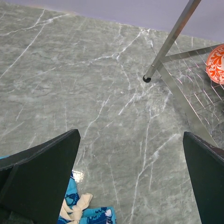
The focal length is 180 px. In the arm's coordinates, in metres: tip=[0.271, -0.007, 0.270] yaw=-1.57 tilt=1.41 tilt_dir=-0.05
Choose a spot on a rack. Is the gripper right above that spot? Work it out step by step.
Rack: at (194, 103)
Spot straight below the gripper: (96, 183)
Offset right in the picture ≈ 0.259 m
Offset up in the picture ≈ 0.240 m
Picture right, in the arm's axes = (cos(yaw), sin(yaw)) = (cos(-1.57), sin(-1.57)) = (0.001, -1.000)
Picture up, in the arm's axes = (-sin(yaw), cos(yaw)) = (1.000, 0.001)
Move = offset right × picture right + offset up × picture up = 0.259 × (0.001, -1.000) + 0.240 × (1.000, 0.001) = (0.240, -0.259) m
New position = tip + move = (0.271, -0.007) + (0.240, -0.259) = (0.511, -0.266) m
Length of the move = √(0.240² + (-0.259)²) = 0.353 m
Lined up (within 0.02 m)? 0.353 ≥ 0.02, so no
